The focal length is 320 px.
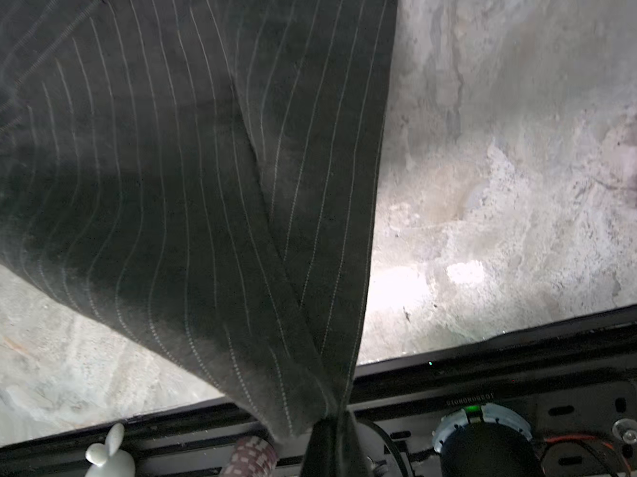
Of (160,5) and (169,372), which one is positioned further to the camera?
(169,372)

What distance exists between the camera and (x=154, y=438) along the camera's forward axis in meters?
0.302

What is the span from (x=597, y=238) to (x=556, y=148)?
0.193ft

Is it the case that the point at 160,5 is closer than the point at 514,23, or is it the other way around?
the point at 514,23

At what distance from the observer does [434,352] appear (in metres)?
0.229

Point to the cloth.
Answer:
(159, 160)

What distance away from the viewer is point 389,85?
19.5 cm

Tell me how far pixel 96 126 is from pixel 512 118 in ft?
0.888

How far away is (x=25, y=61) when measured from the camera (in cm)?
23.6

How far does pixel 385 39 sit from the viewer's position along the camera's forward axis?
18.8 cm

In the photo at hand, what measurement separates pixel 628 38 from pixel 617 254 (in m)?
0.113

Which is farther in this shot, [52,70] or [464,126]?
[52,70]

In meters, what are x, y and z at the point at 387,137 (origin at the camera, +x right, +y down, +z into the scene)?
(0.044, -0.060, 0.203)

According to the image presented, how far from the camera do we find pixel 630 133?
174mm

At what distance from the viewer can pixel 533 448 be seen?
0.705ft

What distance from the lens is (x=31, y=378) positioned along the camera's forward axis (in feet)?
1.062

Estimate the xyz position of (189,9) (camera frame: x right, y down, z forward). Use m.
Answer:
(-0.079, -0.133, 0.206)

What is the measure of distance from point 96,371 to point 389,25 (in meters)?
0.356
